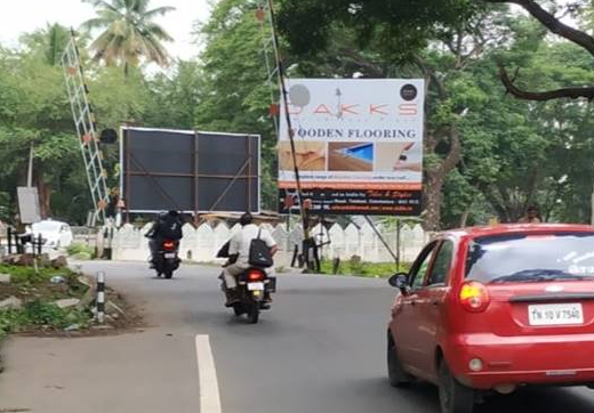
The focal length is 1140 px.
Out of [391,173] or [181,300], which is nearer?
[181,300]

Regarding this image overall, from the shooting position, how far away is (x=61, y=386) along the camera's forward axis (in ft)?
36.5

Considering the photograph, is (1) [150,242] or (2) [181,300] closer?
(2) [181,300]

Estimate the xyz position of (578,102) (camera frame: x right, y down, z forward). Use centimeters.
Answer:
(1337, -496, 5368)

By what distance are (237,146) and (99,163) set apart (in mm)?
6824

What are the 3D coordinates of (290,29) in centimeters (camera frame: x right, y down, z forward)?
(-14, -382, 2436)

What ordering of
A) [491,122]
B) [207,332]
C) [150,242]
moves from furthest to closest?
[491,122] → [150,242] → [207,332]

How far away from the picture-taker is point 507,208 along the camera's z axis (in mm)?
58617

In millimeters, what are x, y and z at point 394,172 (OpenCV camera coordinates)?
(3290, -1136, 38247)

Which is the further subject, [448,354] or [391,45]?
[391,45]

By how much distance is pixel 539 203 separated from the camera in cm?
5952

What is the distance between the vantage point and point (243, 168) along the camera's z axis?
4292 centimetres

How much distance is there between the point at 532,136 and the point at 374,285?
2568cm

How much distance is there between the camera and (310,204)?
37675 mm

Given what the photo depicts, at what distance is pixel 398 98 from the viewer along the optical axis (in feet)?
125

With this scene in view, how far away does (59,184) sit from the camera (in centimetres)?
6542

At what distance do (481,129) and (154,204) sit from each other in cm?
1541

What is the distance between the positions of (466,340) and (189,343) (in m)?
6.73

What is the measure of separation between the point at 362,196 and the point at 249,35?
42.0 ft

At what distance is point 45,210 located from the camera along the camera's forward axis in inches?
2573

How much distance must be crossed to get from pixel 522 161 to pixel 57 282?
106 feet

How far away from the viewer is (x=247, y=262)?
16.5 metres

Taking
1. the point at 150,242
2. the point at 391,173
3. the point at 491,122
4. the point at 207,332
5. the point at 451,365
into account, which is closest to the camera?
the point at 451,365
